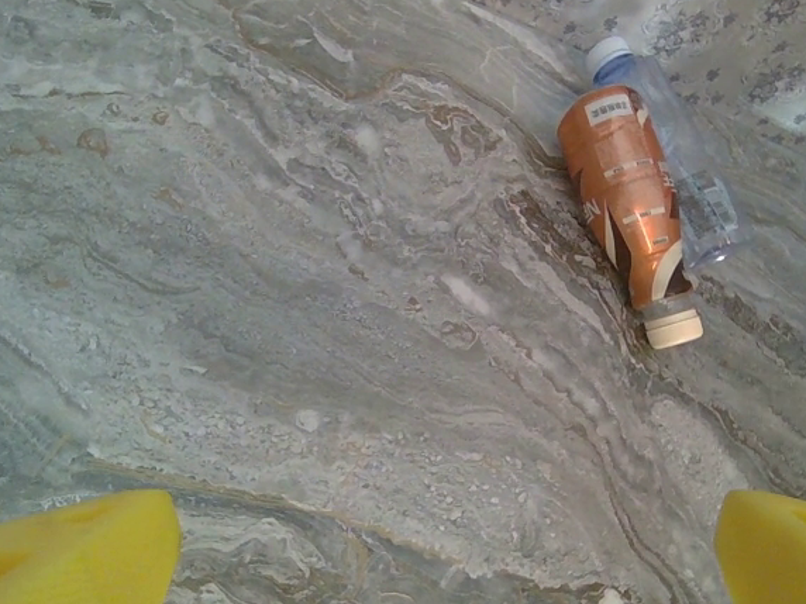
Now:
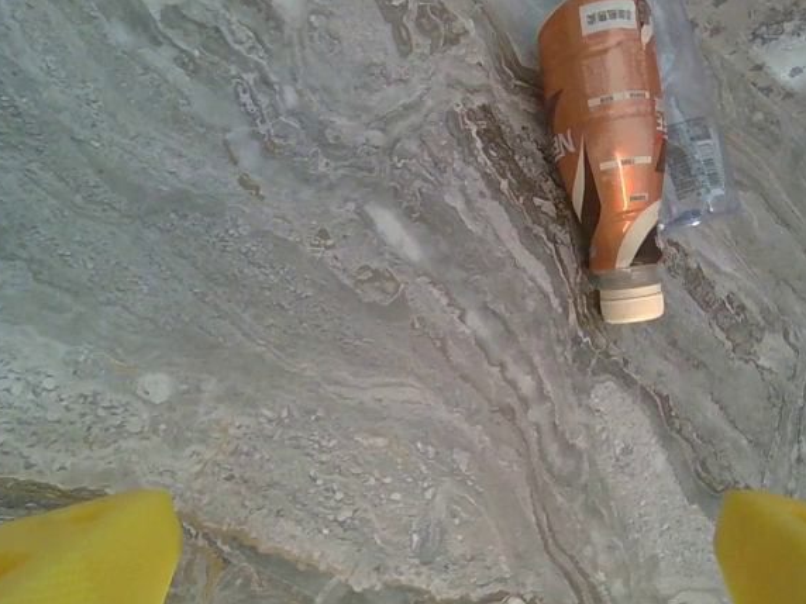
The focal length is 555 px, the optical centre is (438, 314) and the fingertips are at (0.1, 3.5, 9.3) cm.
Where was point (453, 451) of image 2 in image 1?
[536, 462]
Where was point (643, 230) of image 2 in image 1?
[670, 266]
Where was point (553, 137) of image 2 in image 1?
[582, 205]
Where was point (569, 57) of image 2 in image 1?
[584, 143]
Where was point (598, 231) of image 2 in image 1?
[632, 273]
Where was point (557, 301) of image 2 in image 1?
[608, 336]
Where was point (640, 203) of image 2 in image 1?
[662, 245]
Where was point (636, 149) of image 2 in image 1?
[650, 203]
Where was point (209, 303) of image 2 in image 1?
[338, 357]
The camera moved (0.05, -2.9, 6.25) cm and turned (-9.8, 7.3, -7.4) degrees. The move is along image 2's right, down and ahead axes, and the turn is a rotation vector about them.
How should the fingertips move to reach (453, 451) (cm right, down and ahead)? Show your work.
Match in image 1: (536, 462)
Lens distortion: small
With the camera's turn undone = (536, 462) rotated by (9.8, -7.3, 7.4) degrees = (449, 369)
Parallax in y = 369 - 451 = -82 px
Pixels from centre = 369 - 314 = 55 px
Depth = (focal length × move down - pixels from centre × move ahead) / parallax = (555 × (-2.9) - 55 × 6.25) / (-82) = (-1609.5 - 343.75) / (-82) = -1953.25 / (-82) = 23.8 cm
Right of the camera = (x - centre x) × depth / focal length = (453 - 438) × 23.8 / 555 = 0.6 cm
Down from the camera = (y - centre y) × depth / focal length = (451 - 314) × 23.8 / 555 = 5.9 cm
From the fingertips = (right, down, depth) - fingertips = (0.6, 5.9, 23.8) - (0.1, 3.5, 9.3) = (0.5, 2.4, 14.5) cm
Between the fingers? no
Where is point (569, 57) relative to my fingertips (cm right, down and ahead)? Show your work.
Match in image 1: (584, 143)
Lens distortion: small
With the camera's turn undone = (584, 143) rotated by (9.8, -7.3, 7.4) degrees = (545, 56)
Parallax in x = 545 - 569 = -24 px
Pixels from centre = 545 - 438 = 107 px
Depth = (focal length × move right - pixels from centre × move ahead) / parallax = (555 × 0.05 - 107 × 6.25) / (-24) = (27.75 - 668.75) / (-24) = -641 / (-24) = 26.7 cm
Right of the camera ≈ 6.4 cm
Down from the camera ≈ -12.5 cm
From the fingertips = (right, down, depth) - fingertips = (6.4, -12.5, 26.7) - (0.1, 3.5, 9.3) = (6.3, -16.0, 17.4) cm
Between the fingers? no
